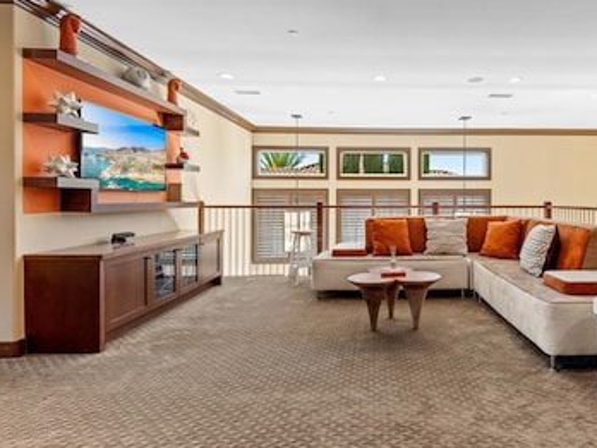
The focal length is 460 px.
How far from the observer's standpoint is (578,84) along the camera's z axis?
5281 millimetres

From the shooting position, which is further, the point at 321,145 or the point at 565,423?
the point at 321,145

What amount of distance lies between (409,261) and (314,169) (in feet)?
16.3

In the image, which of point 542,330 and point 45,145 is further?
point 45,145

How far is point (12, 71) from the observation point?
3.74 metres

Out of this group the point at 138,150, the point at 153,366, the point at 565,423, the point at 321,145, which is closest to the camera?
the point at 565,423

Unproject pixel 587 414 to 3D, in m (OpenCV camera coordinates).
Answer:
(1.54, 1.02, 2.20)

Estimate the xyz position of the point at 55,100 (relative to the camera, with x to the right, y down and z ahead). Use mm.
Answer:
(-1867, -1009, 4106)

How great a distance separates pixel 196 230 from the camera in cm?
687

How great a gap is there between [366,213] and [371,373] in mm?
7015

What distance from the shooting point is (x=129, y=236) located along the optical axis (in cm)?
474

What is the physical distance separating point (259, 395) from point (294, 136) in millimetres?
7548

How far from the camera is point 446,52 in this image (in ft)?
14.4

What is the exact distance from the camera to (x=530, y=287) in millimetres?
3345

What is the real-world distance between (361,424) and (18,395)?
2064 millimetres

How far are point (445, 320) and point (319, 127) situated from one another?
6.19 m

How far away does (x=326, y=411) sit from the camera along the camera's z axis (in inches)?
99.9

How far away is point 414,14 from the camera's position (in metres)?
3.54

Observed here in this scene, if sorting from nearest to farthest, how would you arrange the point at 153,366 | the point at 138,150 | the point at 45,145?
the point at 153,366, the point at 45,145, the point at 138,150

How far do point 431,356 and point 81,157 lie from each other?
3.40 m

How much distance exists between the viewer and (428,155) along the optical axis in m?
9.39

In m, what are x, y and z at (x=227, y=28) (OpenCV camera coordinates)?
(-0.59, -1.76, 4.22)

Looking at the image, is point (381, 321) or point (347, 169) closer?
point (381, 321)
